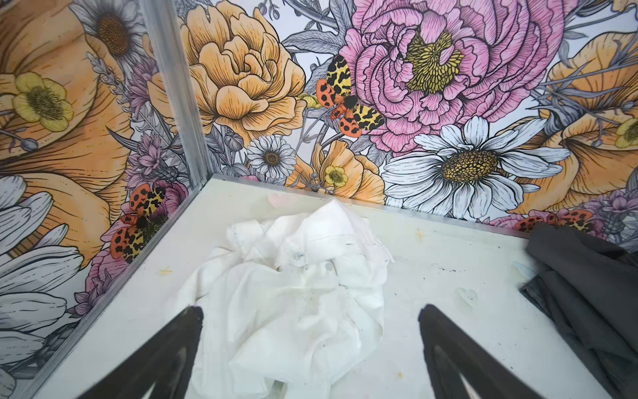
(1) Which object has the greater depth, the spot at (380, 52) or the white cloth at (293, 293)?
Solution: The spot at (380, 52).
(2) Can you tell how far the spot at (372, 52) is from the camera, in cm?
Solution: About 39.7cm.
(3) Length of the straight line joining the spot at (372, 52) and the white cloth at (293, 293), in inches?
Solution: About 15.7in.
